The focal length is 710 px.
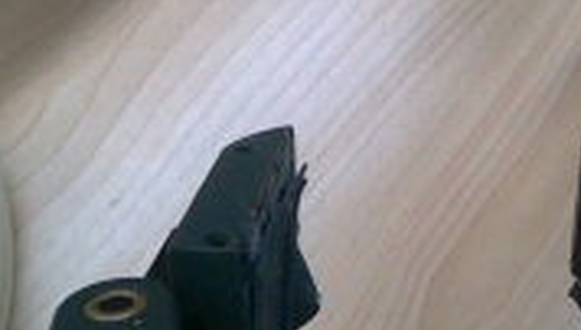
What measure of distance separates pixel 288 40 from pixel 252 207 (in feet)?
0.496

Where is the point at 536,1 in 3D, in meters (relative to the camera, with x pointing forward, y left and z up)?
(0.248, -0.089, 0.059)

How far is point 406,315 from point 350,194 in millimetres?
40

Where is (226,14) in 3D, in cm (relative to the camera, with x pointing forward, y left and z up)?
(23.2, 2.0, 4.8)

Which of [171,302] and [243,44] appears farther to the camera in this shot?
[243,44]

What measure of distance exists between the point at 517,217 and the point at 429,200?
29 mm

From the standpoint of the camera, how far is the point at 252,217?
0.084 meters

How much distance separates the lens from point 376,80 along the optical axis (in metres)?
0.229

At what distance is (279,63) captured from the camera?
0.746 feet

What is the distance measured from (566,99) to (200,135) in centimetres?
12.3

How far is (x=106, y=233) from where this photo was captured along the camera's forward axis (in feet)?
0.664

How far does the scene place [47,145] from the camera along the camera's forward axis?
0.210 meters

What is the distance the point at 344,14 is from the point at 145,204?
90 millimetres

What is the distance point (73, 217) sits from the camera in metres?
0.203

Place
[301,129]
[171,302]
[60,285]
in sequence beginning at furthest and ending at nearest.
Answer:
[301,129], [60,285], [171,302]

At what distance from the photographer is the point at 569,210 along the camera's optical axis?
22.0 cm

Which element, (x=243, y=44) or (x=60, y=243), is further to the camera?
(x=243, y=44)

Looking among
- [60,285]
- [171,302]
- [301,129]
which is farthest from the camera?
[301,129]

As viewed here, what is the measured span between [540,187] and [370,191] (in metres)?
0.056

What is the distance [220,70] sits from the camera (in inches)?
8.83

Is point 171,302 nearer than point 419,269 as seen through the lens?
Yes

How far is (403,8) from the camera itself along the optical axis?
0.240 metres

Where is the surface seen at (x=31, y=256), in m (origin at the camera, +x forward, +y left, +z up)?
(0.198, 0.069, -0.025)
